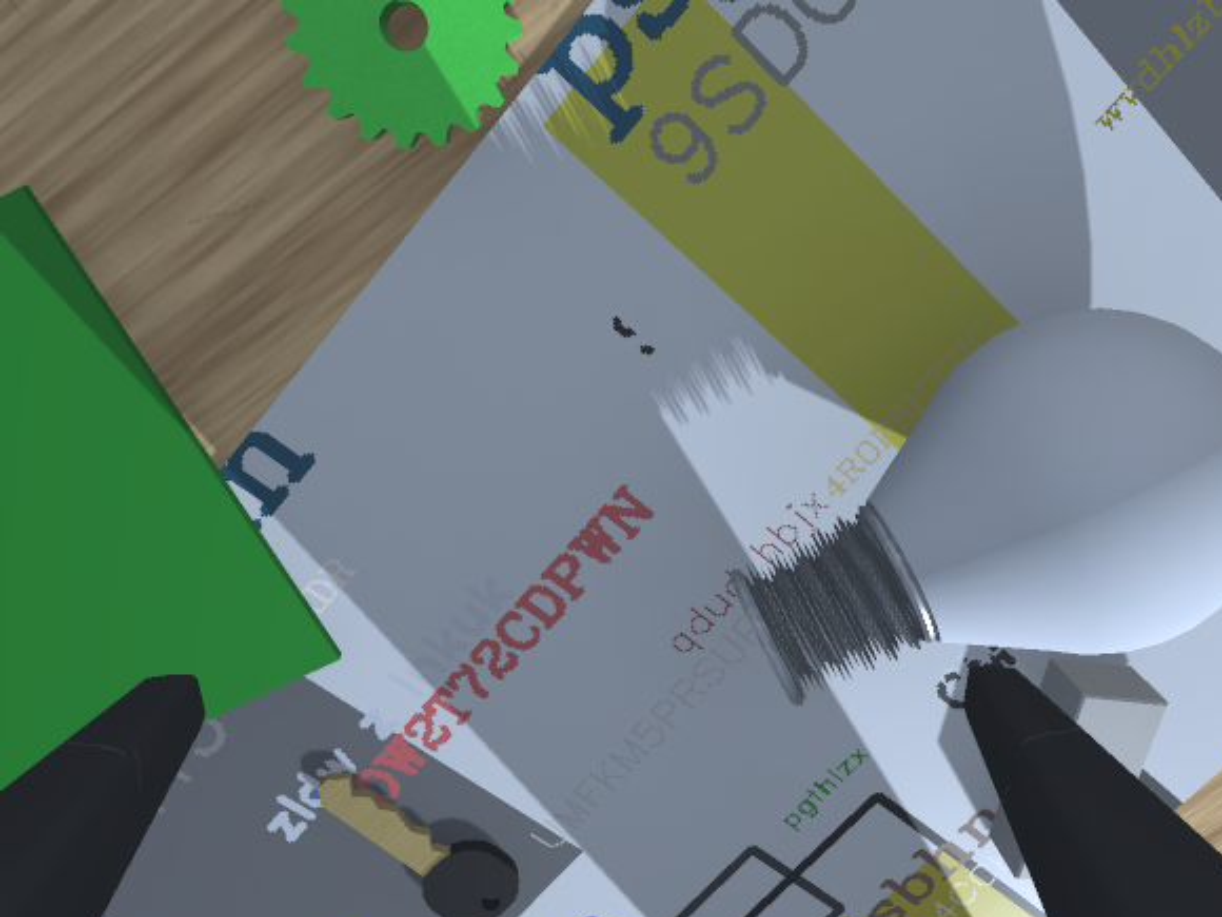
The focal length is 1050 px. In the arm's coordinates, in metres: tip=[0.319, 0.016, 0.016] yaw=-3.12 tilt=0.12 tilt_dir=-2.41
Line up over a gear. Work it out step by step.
Gear: pixel (411, 79)
Where the gripper would land: (568, 480)
Offset right in the image ≈ -0.021 m
Offset up in the image ≈ 0.067 m
Image right, in the arm's axes = (cos(yaw), sin(yaw)) = (cos(-3.12), sin(-3.12)) = (-1.000, -0.022)
Image up, in the arm's axes = (-sin(yaw), cos(yaw)) = (0.022, -1.000)
Move = offset right · image right + offset up · image up = -0.021 · (-1.000, -0.022) + 0.067 · (0.022, -1.000) = (0.022, -0.067) m
New position = tip + move = (0.319, 0.016) + (0.022, -0.067) = (0.341, -0.051) m
Distance to move = √(0.022² + (-0.067)²) = 0.071 m
Lined up to begin with (within 0.02 m)? 0.071 ≥ 0.02, so no
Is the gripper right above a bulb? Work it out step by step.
Bulb: pixel (1041, 506)
Where the gripper would land: (568, 480)
Offset right in the image ≈ 0.066 m
Offset up in the image ≈ 0.012 m (measured parallel to the ground, though from here the point appears below the landing spot)
Image right, in the arm's axes = (cos(yaw), sin(yaw)) = (cos(-3.12), sin(-3.12)) = (-1.000, -0.022)
Image up, in the arm's axes = (-sin(yaw), cos(yaw)) = (0.022, -1.000)
Move = offset right · image right + offset up · image up = 0.066 · (-1.000, -0.022) + 0.012 · (0.022, -1.000) = (-0.066, -0.013) m
New position = tip + move = (0.319, 0.016) + (-0.066, -0.013) = (0.253, 0.003) m
Distance to move = √((-0.066)² + (-0.013)²) = 0.067 m
Lined up (within 0.02 m)? 0.067 ≥ 0.02, so no
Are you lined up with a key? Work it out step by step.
Key: pixel (439, 865)
Where the gripper would land: (568, 480)
Offset right in the image ≈ -0.029 m
Offset up in the image ≈ -0.080 m
Image right, in the arm's axes = (cos(yaw), sin(yaw)) = (cos(-3.12), sin(-3.12)) = (-1.000, -0.022)
Image up, in the arm's axes = (-sin(yaw), cos(yaw)) = (0.022, -1.000)
Move = offset right · image right + offset up · image up = -0.029 · (-1.000, -0.022) + (-0.080) · (0.022, -1.000) = (0.027, 0.081) m
New position = tip + move = (0.319, 0.016) + (0.027, 0.081) = (0.346, 0.097) m
Distance to move = √(0.027² + 0.081²) = 0.085 m
Lined up (within 0.02 m)? 0.085 ≥ 0.02, so no
